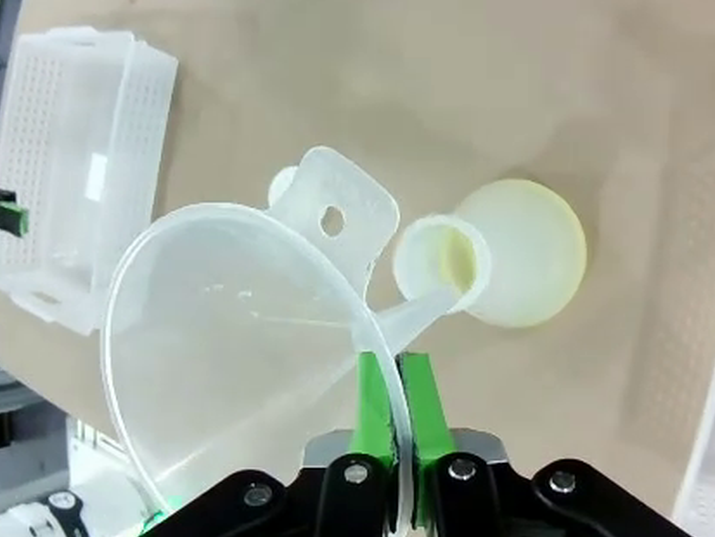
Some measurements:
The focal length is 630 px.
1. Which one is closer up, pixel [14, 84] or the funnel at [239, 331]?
funnel at [239, 331]
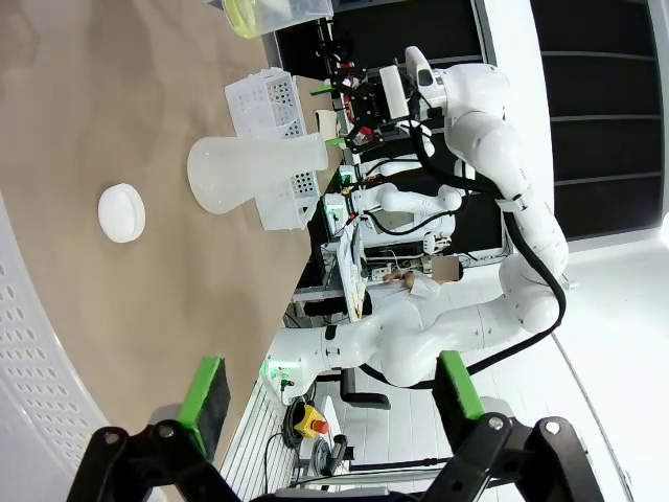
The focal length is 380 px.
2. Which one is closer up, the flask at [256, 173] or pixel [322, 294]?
flask at [256, 173]
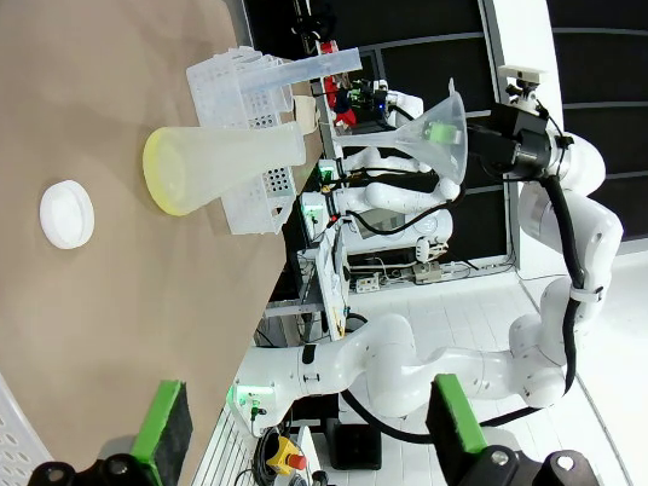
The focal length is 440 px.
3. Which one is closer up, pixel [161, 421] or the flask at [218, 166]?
pixel [161, 421]
